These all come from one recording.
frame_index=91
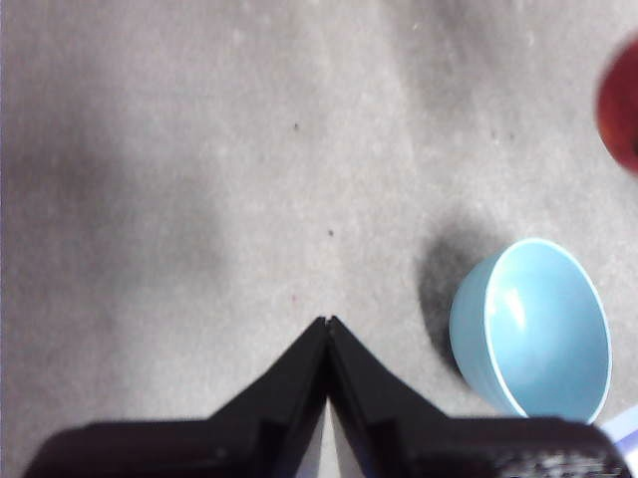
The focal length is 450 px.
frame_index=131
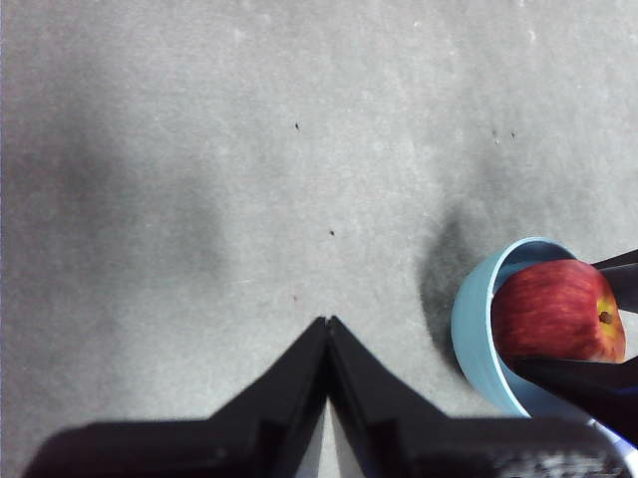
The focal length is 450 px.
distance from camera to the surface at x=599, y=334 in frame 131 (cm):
24.4
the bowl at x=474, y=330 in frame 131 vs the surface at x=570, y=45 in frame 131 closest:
bowl at x=474, y=330 in frame 131
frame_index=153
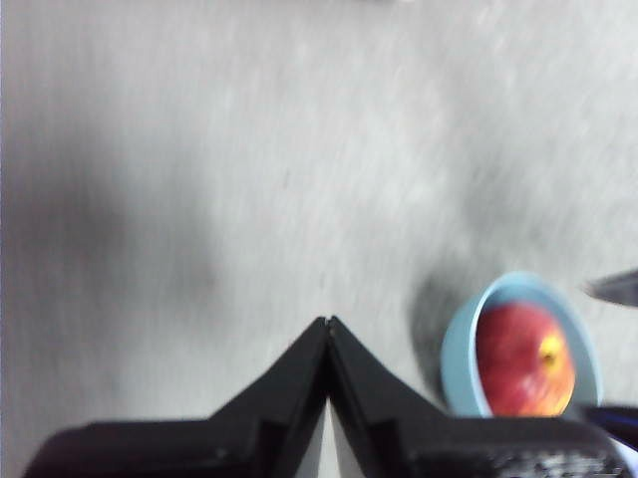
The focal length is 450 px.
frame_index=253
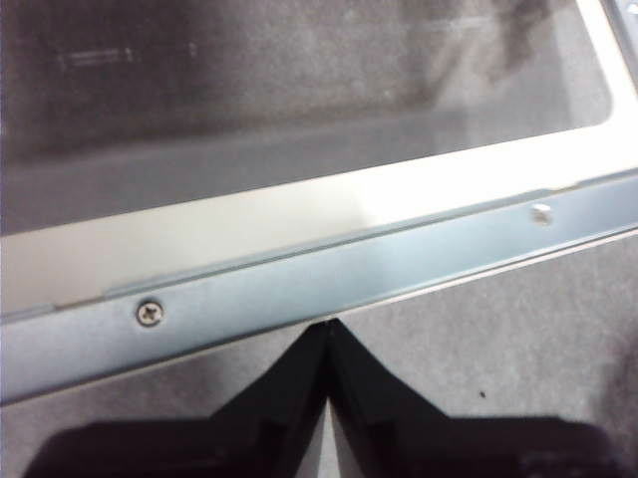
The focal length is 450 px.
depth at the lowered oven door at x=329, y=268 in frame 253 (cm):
14.7
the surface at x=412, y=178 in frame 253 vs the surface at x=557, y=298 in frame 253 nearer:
surface at x=412, y=178 in frame 253
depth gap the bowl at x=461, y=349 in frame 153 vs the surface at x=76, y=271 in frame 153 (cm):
4.8
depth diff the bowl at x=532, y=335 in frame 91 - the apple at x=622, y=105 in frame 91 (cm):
11.9
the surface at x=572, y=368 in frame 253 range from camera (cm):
23.6
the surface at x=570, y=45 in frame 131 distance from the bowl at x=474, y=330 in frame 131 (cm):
38.2
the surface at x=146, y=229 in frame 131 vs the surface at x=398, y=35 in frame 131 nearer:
surface at x=146, y=229 in frame 131
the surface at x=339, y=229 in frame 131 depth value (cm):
28.7
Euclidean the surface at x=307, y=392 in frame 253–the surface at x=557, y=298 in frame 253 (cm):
19.0
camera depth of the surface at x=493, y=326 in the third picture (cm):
29.3
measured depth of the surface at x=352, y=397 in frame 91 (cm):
8.6
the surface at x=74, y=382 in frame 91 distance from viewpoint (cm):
19.9
